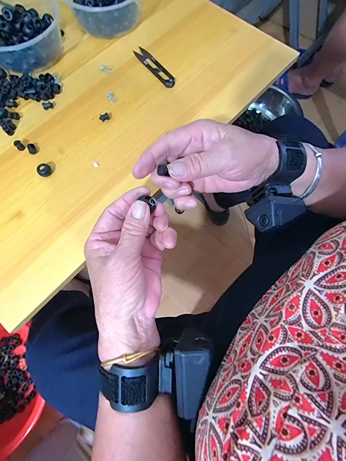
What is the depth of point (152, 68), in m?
0.37
